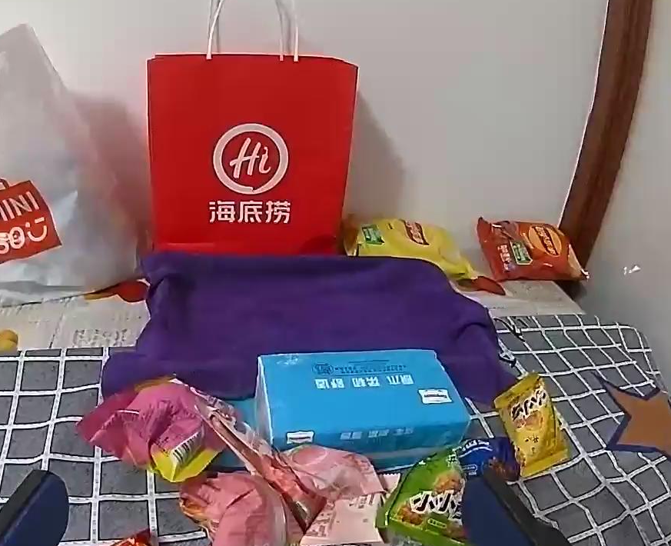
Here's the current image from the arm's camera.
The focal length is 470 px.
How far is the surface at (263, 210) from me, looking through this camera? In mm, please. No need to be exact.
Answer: 555
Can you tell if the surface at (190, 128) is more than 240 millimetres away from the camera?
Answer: Yes
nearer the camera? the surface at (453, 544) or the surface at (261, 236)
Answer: surface at (453, 544)
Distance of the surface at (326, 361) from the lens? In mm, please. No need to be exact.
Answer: 369
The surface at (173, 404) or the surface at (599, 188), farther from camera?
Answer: surface at (599, 188)
